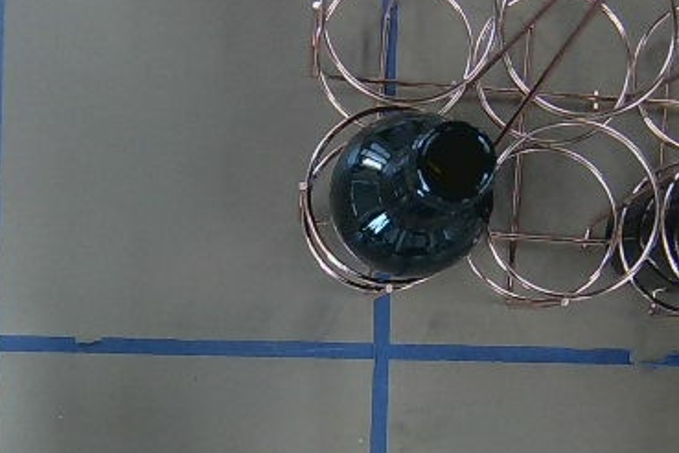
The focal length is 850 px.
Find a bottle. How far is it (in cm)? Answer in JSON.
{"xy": [414, 175], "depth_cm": 27.5}
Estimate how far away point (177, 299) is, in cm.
52.9
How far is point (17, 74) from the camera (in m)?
0.53
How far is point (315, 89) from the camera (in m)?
0.53
